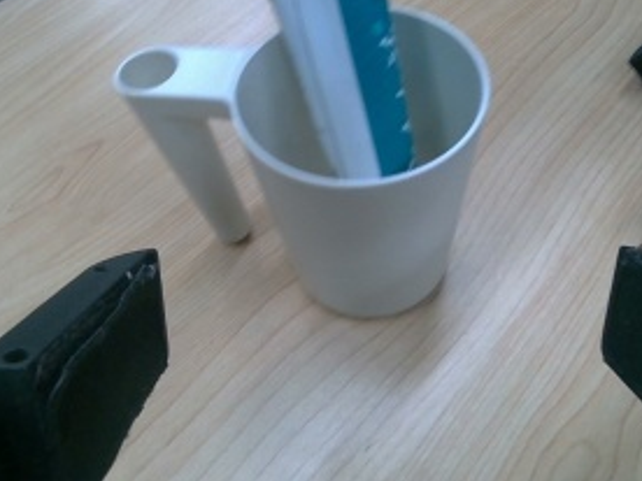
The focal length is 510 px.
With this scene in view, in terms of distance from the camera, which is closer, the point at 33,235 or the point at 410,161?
the point at 410,161

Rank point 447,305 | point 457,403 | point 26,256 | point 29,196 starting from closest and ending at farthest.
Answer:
point 457,403
point 447,305
point 26,256
point 29,196

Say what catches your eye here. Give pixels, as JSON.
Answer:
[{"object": "cup", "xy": [361, 182]}]

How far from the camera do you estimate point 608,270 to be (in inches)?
8.37

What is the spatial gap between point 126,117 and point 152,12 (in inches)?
3.88

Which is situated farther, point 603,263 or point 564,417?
point 603,263

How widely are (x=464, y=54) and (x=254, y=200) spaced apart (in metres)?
0.131

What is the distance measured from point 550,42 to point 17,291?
31.1 centimetres

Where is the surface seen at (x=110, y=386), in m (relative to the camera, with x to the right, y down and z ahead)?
(-0.032, 0.022, 0.077)

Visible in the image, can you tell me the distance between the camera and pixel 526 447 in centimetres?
18.3

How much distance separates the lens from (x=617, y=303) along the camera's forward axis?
0.294ft

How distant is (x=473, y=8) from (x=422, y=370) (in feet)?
0.749

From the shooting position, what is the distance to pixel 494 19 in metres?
0.299

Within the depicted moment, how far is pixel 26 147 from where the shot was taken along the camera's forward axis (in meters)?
0.294

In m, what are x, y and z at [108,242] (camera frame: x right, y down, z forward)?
(-0.106, 0.001, 0.252)

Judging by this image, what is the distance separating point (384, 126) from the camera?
0.159 metres

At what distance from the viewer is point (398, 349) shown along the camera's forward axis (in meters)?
0.207

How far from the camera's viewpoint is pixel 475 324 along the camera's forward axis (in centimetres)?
20.8
